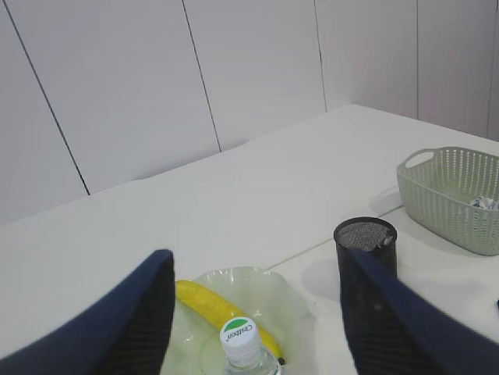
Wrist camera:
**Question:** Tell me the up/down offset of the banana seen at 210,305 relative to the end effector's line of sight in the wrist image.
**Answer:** Approximately 28.7 cm down.

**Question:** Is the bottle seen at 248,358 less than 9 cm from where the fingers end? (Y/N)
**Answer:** N

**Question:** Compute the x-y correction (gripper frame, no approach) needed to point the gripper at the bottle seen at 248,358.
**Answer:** It's 0.5 cm to the left and 18.0 cm down.

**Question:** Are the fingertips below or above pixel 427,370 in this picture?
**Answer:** In the picture, the fingertips are above pixel 427,370.

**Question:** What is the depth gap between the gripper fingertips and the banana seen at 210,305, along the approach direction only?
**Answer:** 33.1 cm ahead.

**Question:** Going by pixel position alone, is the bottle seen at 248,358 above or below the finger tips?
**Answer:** In the photo, the bottle seen at 248,358 is below the finger tips.

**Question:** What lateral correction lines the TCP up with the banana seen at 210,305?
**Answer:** About 5.9 cm to the left, I think.

